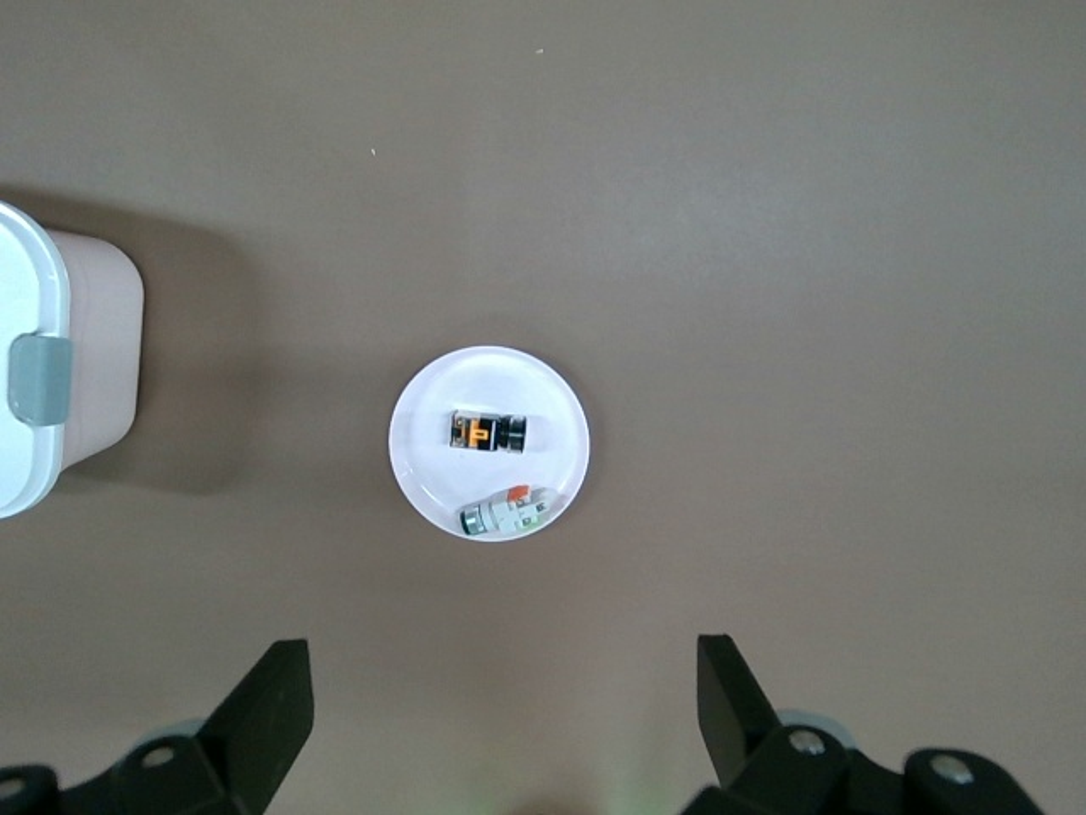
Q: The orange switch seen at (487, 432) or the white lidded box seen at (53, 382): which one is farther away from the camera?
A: That's the orange switch.
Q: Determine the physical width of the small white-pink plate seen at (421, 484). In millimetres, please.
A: Best guess: 185 mm.
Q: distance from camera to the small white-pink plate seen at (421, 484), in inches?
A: It's roughly 24.6 in from the lens.
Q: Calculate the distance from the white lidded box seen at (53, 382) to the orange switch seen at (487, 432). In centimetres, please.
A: Somewhere around 32.8 cm.
